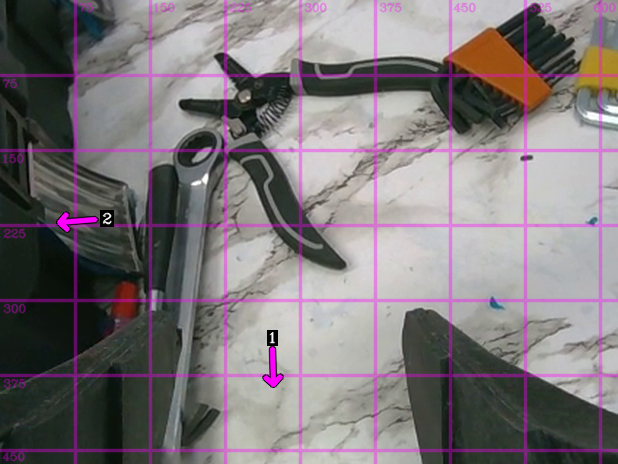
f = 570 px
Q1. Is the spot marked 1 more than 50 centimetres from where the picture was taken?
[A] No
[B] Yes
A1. [A]

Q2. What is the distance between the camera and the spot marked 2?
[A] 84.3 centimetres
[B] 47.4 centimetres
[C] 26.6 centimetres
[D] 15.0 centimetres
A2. [C]

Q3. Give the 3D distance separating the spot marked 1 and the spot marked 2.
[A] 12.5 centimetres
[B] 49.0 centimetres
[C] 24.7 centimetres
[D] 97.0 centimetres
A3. [A]

